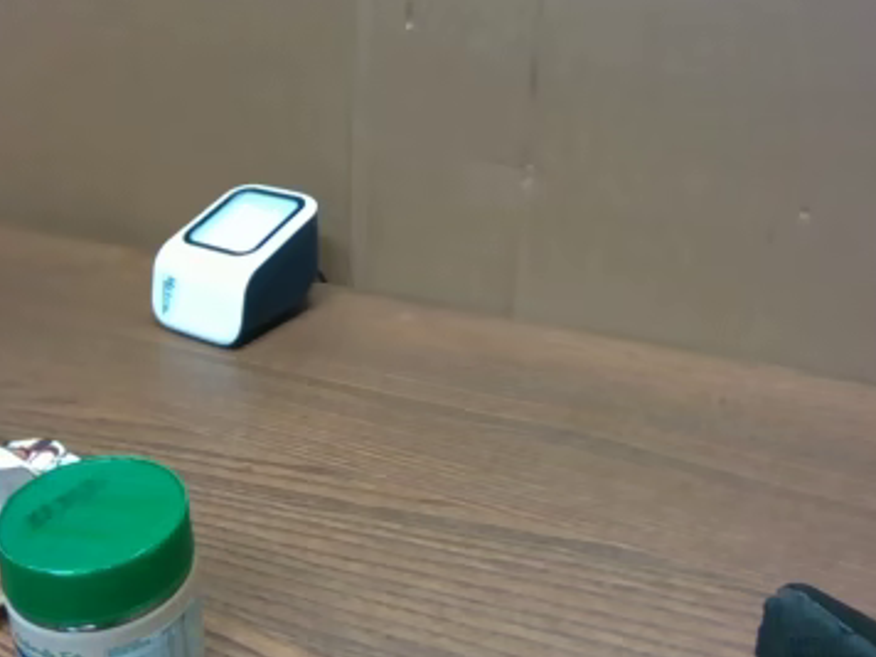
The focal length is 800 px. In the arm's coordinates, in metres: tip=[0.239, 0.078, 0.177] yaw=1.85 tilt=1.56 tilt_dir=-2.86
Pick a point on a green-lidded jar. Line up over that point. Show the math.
Green-lidded jar: pixel (97, 606)
Where the gripper would land: below the picture
Offset right in the picture ≈ -0.088 m
Offset up in the picture ≈ 0.123 m
Picture right, in the arm's axes = (cos(yaw), sin(yaw)) = (cos(1.85), sin(1.85)) = (-0.276, 0.961)
Picture up, in the arm's axes = (-sin(yaw), cos(yaw)) = (-0.961, -0.276)
Move = offset right × picture right + offset up × picture up = -0.088 × (-0.276, 0.961) + 0.123 × (-0.961, -0.276) = (-0.094, -0.119) m
New position = tip + move = (0.239, 0.078) + (-0.094, -0.119) = (0.145, -0.041) m
Distance to move = √((-0.094)² + (-0.119)²) = 0.152 m
Already lined up (within 0.02 m)? 0.152 ≥ 0.02, so no
